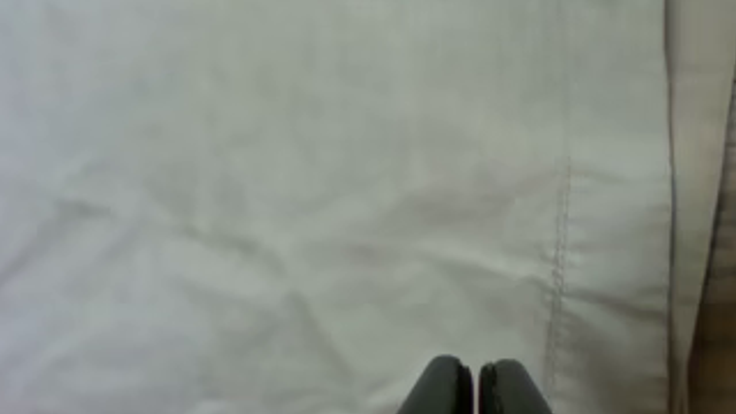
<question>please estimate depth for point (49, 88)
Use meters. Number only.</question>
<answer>0.265</answer>
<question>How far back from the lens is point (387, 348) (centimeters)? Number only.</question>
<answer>21.4</answer>
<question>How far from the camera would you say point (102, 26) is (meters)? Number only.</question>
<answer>0.257</answer>
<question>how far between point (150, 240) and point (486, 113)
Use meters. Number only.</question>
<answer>0.115</answer>
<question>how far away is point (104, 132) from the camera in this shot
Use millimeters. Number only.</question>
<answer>255</answer>
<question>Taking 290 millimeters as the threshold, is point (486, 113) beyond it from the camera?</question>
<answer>No</answer>
